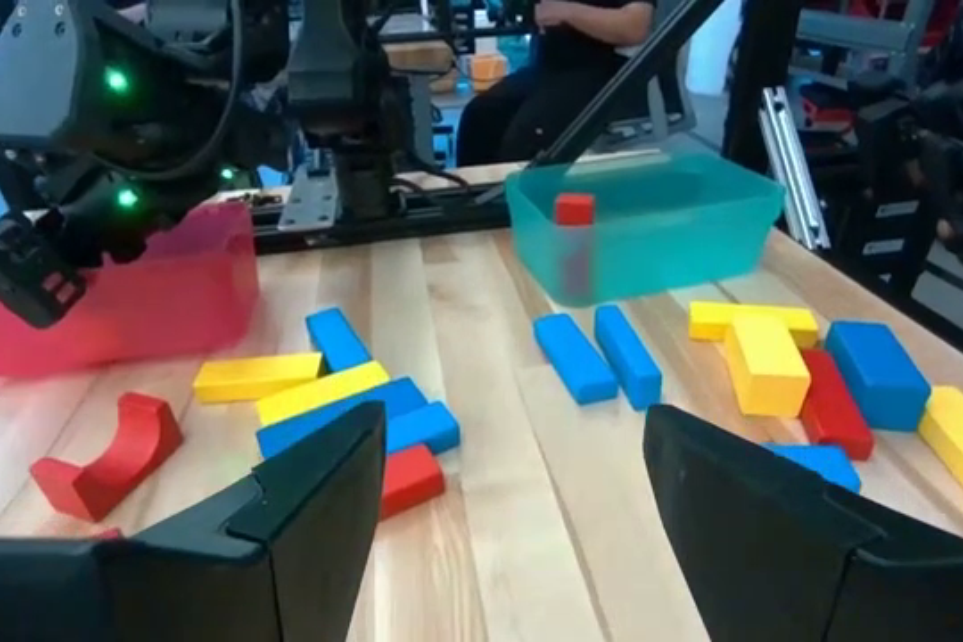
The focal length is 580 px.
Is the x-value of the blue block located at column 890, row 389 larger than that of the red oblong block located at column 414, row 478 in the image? yes
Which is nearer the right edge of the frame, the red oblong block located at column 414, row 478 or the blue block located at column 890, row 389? the blue block
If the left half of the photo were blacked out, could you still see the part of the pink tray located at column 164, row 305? no
